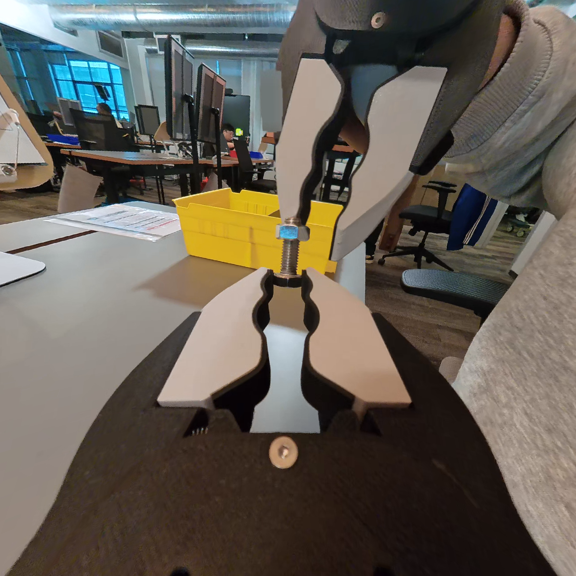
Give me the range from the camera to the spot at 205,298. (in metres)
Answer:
about 0.349 m
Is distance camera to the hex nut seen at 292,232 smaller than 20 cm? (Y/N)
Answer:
Y
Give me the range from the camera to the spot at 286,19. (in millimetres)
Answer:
about 3858 mm
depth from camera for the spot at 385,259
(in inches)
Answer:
about 102.2 in
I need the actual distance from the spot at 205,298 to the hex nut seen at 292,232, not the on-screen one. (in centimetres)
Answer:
about 25.7 cm
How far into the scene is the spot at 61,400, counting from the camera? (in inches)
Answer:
about 7.8 in
